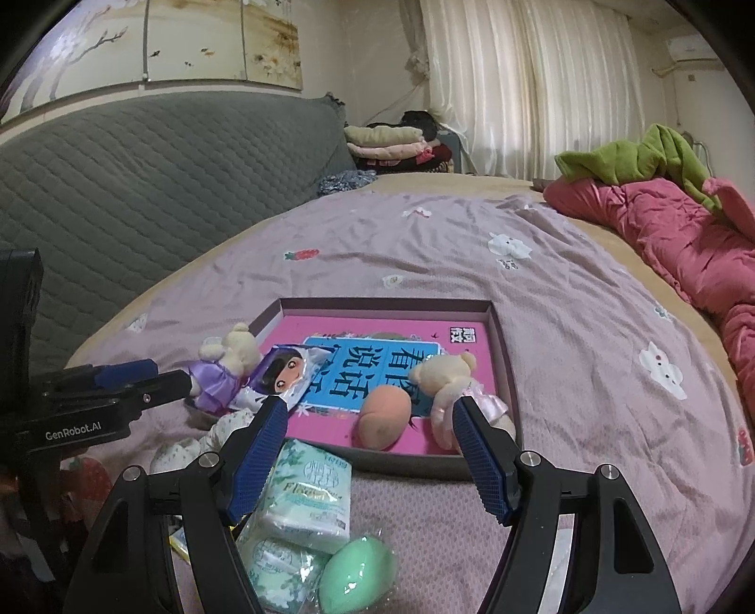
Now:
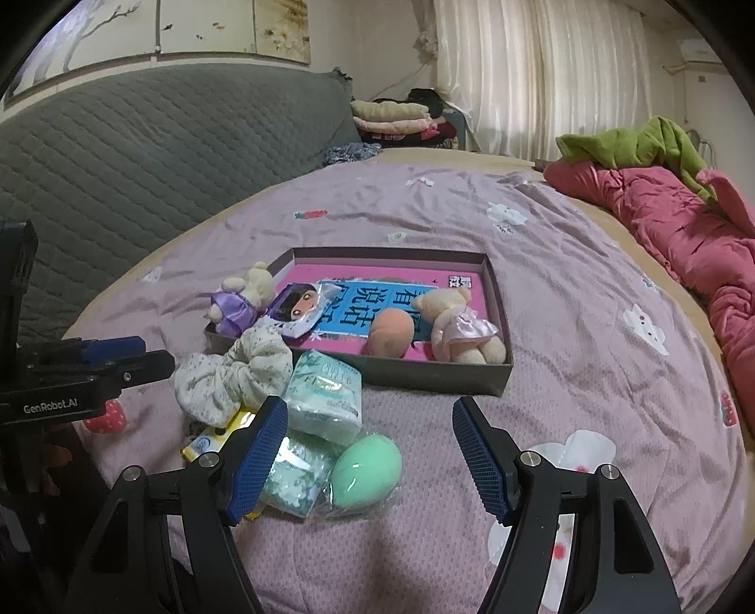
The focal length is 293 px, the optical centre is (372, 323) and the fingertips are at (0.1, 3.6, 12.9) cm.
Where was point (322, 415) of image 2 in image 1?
[305, 530]
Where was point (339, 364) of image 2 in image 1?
[324, 459]
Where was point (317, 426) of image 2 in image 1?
[300, 538]
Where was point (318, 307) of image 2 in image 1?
[304, 377]
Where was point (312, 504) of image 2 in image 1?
[301, 605]
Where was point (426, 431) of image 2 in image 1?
[425, 525]
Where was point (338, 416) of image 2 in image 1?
[322, 531]
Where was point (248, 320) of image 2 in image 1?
[229, 392]
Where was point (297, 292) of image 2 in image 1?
[281, 358]
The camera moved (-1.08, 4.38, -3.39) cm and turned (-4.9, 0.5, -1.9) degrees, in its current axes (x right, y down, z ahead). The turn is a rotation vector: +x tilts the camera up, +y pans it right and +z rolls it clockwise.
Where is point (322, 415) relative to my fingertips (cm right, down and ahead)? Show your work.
In image 1: (305, 530)
Lens distortion: too large to triangulate
Depth: about 16.9 cm
Right of the camera: about -3.0 cm
Down from the camera: about 5.5 cm
Offset = (right, down, depth) - fingertips = (-3.0, 5.5, 16.9) - (0.1, 3.6, 12.9) = (-3.1, 1.9, 4.0) cm
Between the fingers? no
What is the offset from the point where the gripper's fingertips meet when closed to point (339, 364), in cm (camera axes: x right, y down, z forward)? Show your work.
In image 1: (324, 459)
Lens distortion: too large to triangulate
Depth: about 22.0 cm
Right of the camera = (x - centre x) * depth / focal length = (339 - 372) * 22.0 / 293 = -2.5 cm
Down from the camera = (y - centre y) * depth / focal length = (364 - 323) * 22.0 / 293 = 3.1 cm
Offset = (right, down, depth) - fingertips = (-2.5, 3.1, 22.0) - (0.1, 3.6, 12.9) = (-2.6, -0.5, 9.1) cm
Between the fingers? no
